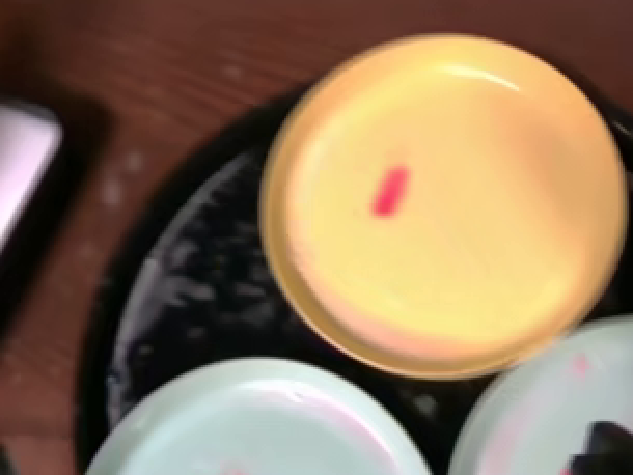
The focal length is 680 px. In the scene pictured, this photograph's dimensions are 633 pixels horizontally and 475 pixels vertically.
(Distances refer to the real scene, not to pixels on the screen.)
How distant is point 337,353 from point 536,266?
113 millimetres

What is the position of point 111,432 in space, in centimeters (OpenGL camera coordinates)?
(-11.7, -11.2, -37.8)

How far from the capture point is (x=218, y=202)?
0.41 meters

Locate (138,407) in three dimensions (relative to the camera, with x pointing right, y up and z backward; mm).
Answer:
(-94, -90, -350)

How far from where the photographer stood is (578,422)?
32.2cm

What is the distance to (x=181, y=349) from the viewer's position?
38.6 cm

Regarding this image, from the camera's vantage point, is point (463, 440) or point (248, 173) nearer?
point (463, 440)

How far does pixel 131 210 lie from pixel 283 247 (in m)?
0.12

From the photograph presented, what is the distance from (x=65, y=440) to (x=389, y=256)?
0.22 meters

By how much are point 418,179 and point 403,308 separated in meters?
0.07

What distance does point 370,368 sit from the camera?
361mm

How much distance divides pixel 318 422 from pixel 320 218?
0.11m

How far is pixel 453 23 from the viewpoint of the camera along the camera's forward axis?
16.76 inches

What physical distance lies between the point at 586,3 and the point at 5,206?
1.245 ft

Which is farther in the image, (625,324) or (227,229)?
(227,229)

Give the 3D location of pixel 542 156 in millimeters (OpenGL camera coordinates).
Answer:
(120, 43, -364)

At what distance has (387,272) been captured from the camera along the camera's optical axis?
14.51 inches

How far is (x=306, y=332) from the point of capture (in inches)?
14.71

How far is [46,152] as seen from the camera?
424mm

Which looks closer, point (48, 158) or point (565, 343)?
point (565, 343)

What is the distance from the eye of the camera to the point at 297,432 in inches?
13.67
